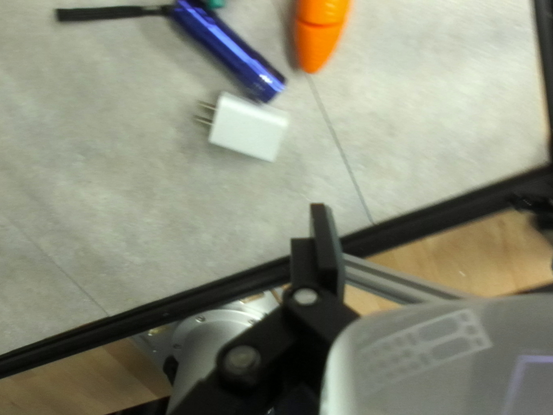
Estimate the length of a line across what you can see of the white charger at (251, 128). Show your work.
Physical size ≈ 5.4 cm
Endpoints: (213, 116), (283, 138)
Size in the image = √((283 - 213)² + (138 - 116)²) = 73 px
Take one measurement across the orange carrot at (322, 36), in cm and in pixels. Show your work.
Physical size ≈ 3.2 cm
Endpoints: (293, 36), (341, 36)
Size in the image = 341 - 293 = 48 px
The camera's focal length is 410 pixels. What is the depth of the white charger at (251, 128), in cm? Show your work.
Depth = focal length × physical size / size in the image = 410 × 5.4 / 73 = 30.3 cm
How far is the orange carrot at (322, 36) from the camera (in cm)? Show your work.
Depth = focal length × physical size / size in the image = 410 × 3.2 / 48 = 27.3 cm
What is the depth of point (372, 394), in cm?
6.8
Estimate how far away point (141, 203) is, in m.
0.37
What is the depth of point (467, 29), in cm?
29.9
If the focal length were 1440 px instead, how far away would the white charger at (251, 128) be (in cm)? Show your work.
Depth = focal length × physical size / size in the image = 1440 × 5.4 / 73 = 106.5 cm
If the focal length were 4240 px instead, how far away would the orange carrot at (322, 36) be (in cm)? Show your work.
Depth = focal length × physical size / size in the image = 4240 × 3.2 / 48 = 282.7 cm
